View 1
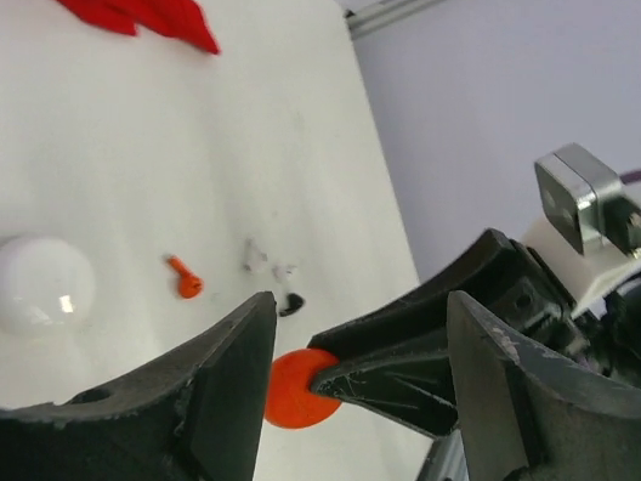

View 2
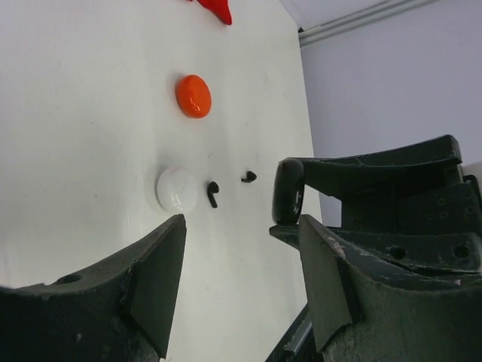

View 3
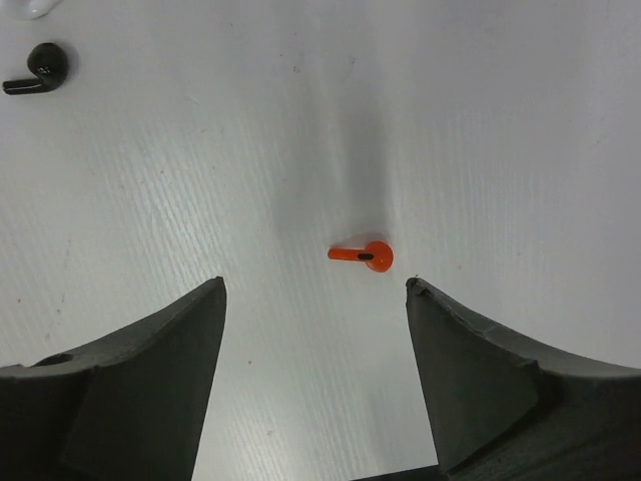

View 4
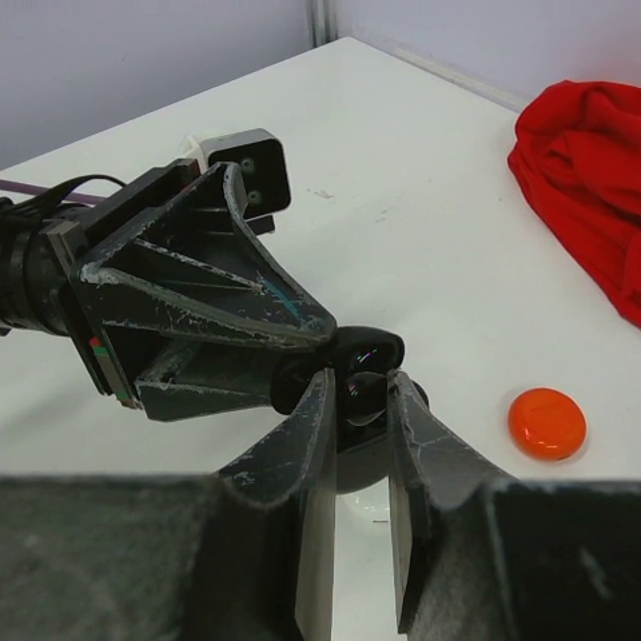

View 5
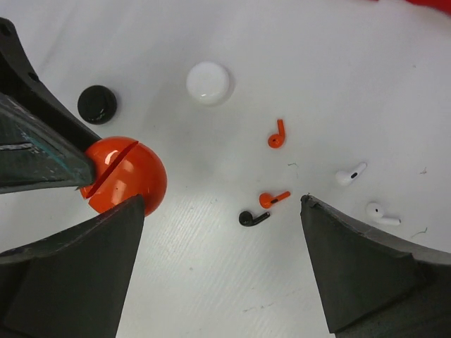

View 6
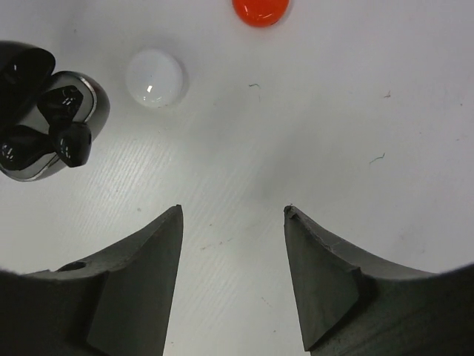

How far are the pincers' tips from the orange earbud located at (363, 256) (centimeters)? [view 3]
5.5
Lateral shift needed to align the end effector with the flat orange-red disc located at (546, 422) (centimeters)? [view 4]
11.3 right
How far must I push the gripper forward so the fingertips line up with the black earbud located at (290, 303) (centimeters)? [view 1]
15.1
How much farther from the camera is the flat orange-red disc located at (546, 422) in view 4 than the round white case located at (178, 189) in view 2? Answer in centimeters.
4.8
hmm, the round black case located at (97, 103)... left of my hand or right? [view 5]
left
